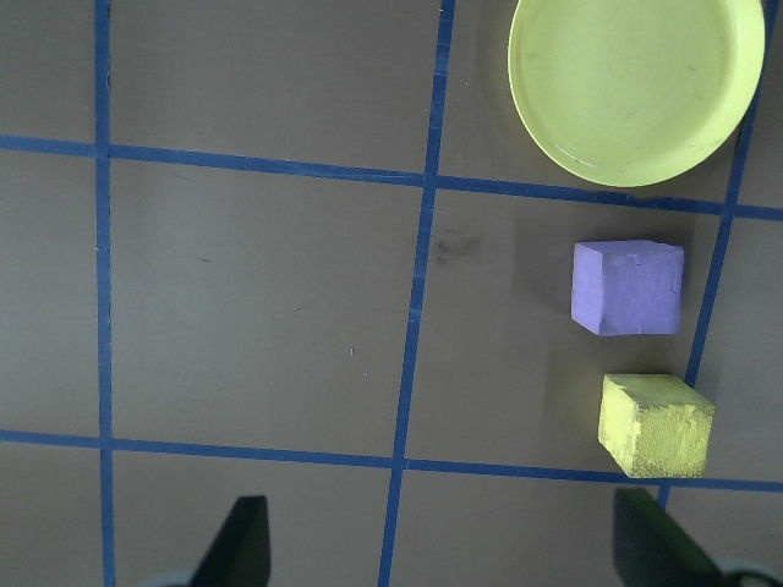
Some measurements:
Of right or left, which half of the picture contains the rough yellow foam cube seen at (656,421)? Format: JSON
=> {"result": "right"}
After flipping this image so left swaps with right, is the small matte purple foam cube seen at (627,284) on the right or left? Format: JSON
=> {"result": "left"}
